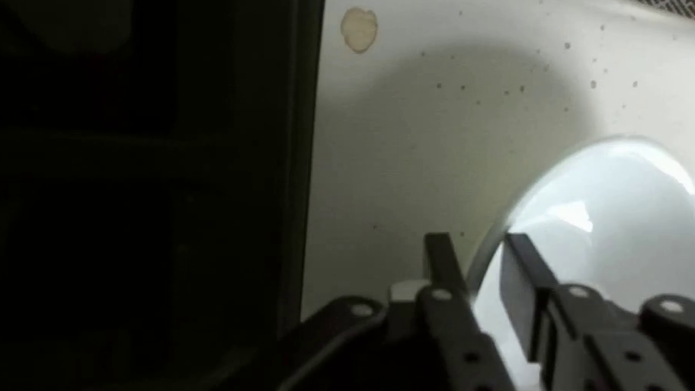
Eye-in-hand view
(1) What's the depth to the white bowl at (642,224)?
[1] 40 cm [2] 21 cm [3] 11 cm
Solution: 2
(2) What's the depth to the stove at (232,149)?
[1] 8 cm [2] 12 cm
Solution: 2
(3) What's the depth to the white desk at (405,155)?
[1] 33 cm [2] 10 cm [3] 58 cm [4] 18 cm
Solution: 4
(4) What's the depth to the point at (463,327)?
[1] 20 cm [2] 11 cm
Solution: 2
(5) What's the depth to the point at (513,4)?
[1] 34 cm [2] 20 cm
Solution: 2
